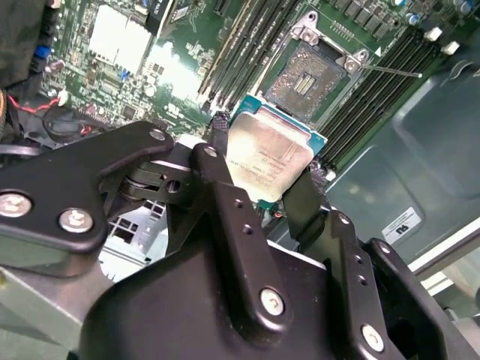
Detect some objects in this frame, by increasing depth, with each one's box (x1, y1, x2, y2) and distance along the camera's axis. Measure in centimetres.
- green motherboard: [42, 0, 477, 136], 25.7 cm
- metal CPU socket: [265, 44, 346, 122], 26.7 cm
- red wire: [80, 125, 92, 135], 30.4 cm

